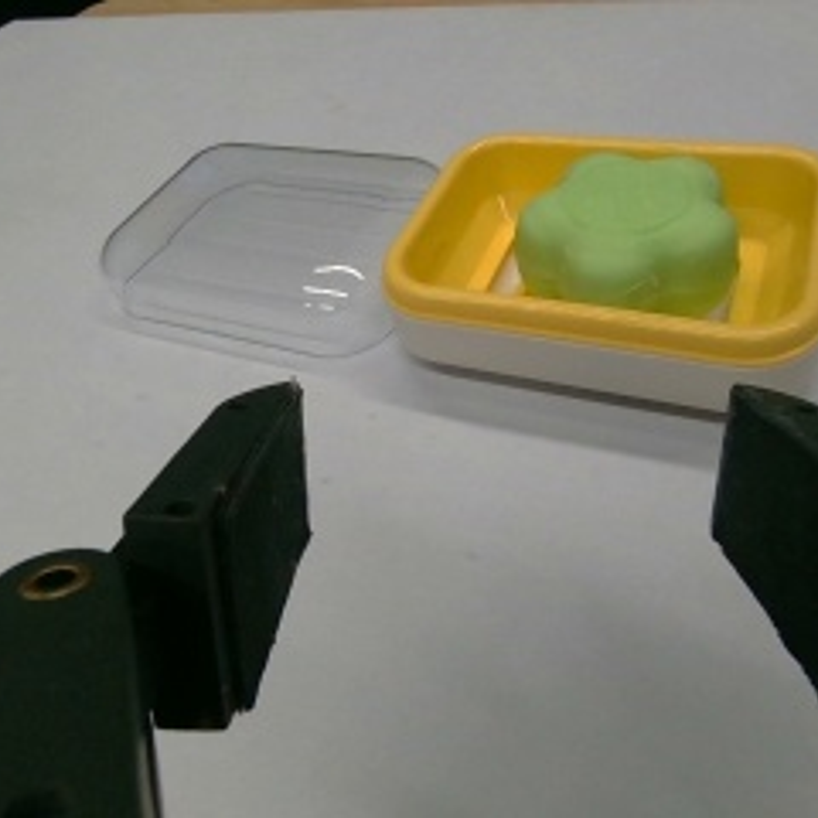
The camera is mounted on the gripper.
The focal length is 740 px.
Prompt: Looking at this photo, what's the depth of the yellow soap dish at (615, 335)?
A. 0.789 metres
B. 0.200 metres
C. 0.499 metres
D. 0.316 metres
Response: B

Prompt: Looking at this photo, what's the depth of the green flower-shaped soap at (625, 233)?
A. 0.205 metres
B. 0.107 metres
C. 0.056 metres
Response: A

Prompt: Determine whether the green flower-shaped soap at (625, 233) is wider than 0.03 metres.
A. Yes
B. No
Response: A

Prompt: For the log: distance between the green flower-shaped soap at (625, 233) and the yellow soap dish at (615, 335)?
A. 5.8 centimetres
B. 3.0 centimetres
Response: B

